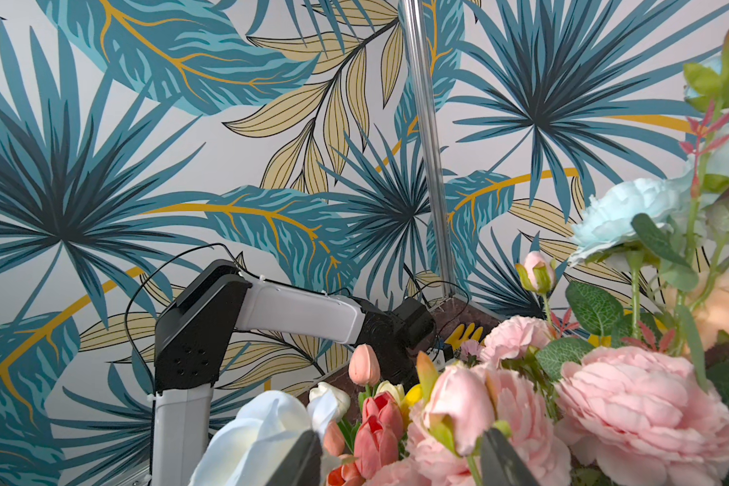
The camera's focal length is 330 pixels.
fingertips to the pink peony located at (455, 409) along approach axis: 2.2 centimeters
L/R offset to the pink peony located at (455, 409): right by 2.0 centimeters
